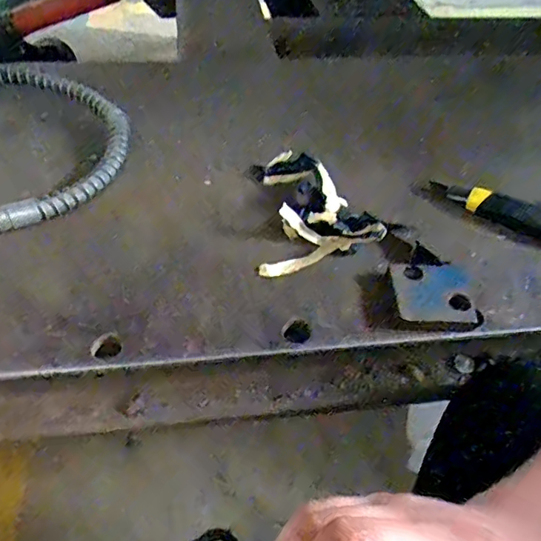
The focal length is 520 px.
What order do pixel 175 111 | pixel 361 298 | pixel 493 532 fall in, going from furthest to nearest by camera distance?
1. pixel 175 111
2. pixel 361 298
3. pixel 493 532

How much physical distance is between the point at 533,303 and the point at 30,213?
0.53m

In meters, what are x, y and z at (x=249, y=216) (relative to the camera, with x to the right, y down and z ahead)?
(-0.020, -0.052, 0.489)

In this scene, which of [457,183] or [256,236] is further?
[457,183]

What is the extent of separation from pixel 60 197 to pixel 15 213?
4.2 cm

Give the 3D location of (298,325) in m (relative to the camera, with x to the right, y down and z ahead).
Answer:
(0.023, 0.045, 0.426)

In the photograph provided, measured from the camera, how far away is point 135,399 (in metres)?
0.48

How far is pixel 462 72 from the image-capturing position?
1.113ft

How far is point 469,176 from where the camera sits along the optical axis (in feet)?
1.69

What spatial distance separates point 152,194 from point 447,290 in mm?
290

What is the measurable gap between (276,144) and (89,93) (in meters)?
0.22

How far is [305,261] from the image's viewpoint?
0.47m

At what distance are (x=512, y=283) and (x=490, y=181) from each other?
0.12m

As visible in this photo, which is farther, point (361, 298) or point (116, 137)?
point (116, 137)

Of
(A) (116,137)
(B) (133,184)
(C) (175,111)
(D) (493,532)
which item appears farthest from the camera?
(C) (175,111)

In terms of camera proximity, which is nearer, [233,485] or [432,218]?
[233,485]

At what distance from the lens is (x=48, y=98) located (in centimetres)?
60.5

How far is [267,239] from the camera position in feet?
1.60

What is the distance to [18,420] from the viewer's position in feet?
1.52

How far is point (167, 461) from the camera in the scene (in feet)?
1.60

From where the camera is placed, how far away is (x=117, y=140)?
55.9cm

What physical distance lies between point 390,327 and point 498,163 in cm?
18.4

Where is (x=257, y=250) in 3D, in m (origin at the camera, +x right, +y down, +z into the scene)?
(-0.012, -0.019, 0.482)
